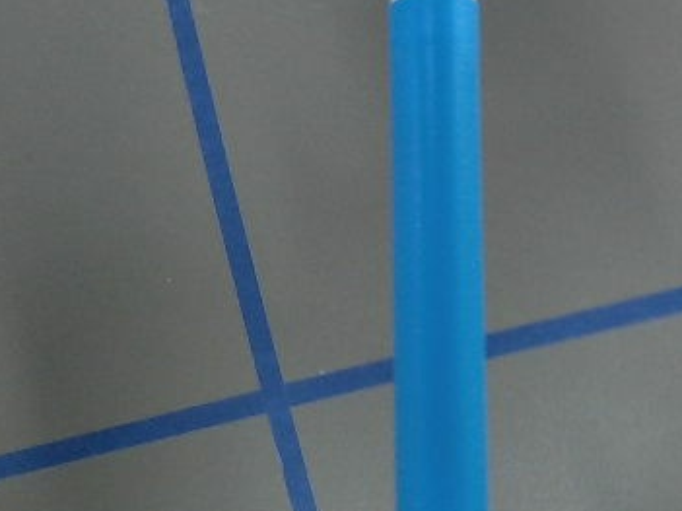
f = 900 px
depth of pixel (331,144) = 14.7 in
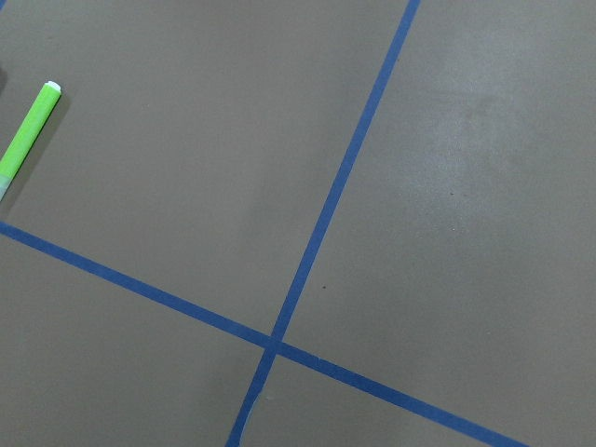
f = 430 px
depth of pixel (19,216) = 15.2 in
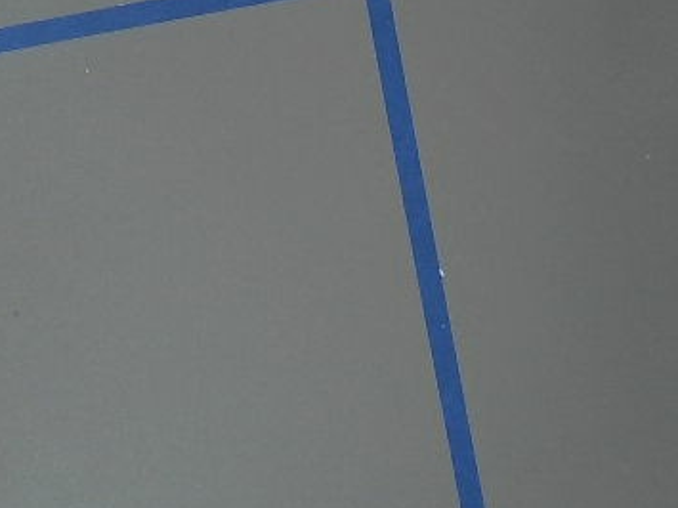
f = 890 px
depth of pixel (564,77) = 14.4 in
